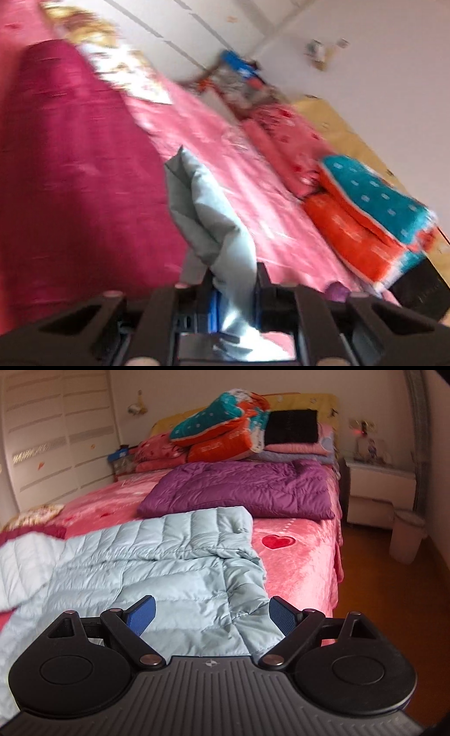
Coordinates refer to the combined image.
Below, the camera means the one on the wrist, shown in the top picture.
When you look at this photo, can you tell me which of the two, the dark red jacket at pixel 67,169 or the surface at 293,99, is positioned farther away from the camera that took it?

surface at 293,99

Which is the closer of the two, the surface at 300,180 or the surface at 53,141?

surface at 53,141

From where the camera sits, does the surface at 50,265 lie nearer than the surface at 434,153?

Yes

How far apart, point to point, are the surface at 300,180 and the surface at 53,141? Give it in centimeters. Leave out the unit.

148

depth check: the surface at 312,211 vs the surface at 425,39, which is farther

surface at 425,39

